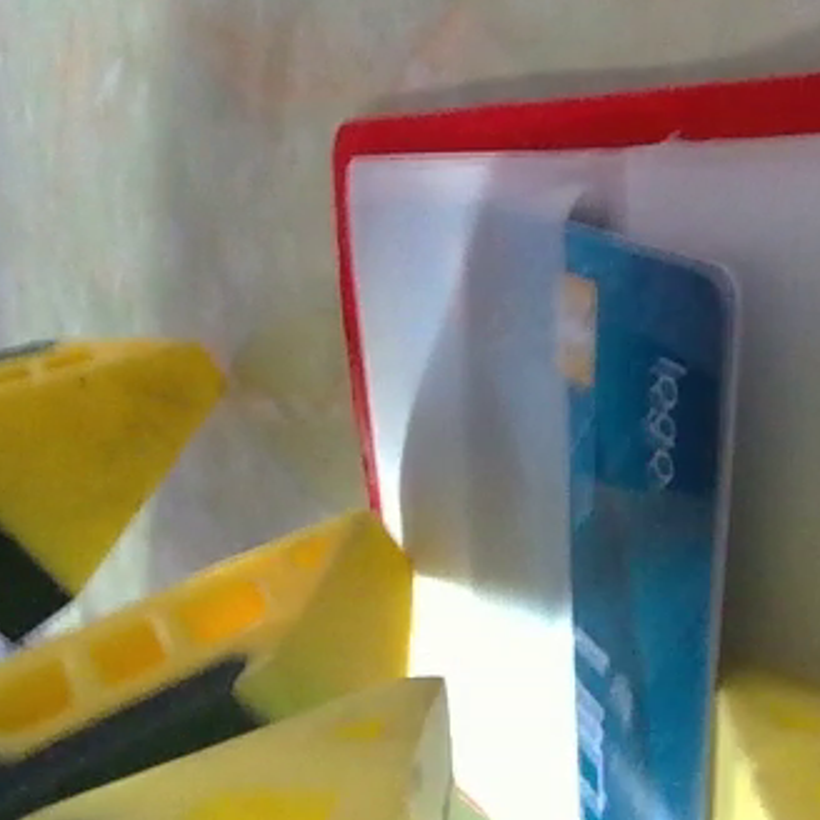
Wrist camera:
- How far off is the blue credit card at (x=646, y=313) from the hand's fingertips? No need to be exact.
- Roughly 0.04 m
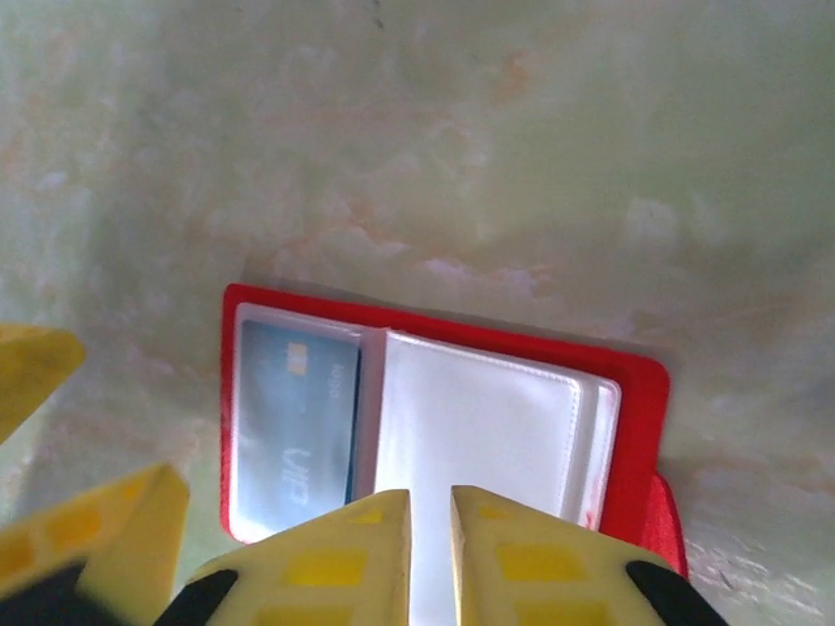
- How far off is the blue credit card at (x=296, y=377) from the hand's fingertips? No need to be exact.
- Roughly 0.10 m
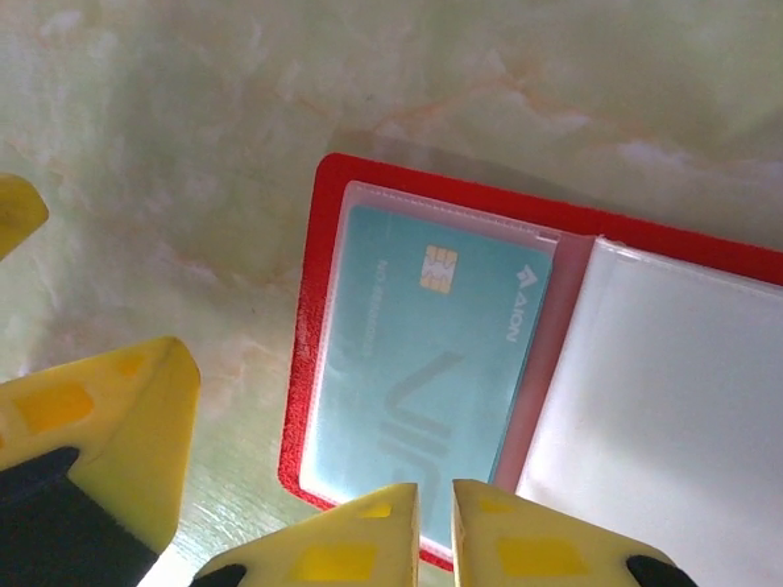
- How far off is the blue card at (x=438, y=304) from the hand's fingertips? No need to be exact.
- Roughly 0.05 m
